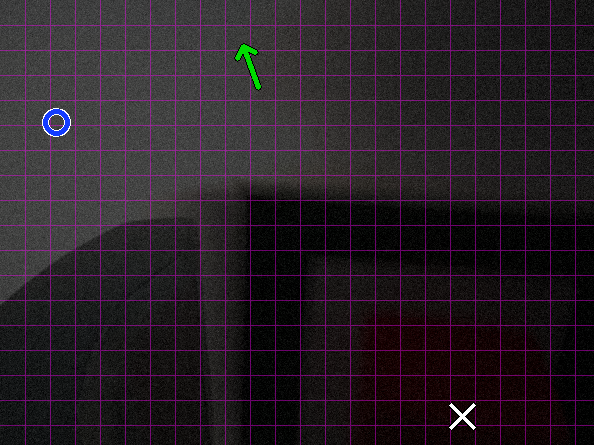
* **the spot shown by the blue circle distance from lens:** 0.166 m
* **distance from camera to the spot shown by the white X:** 0.145 m
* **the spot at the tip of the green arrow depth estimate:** 0.156 m
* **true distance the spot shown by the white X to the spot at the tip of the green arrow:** 0.091 m
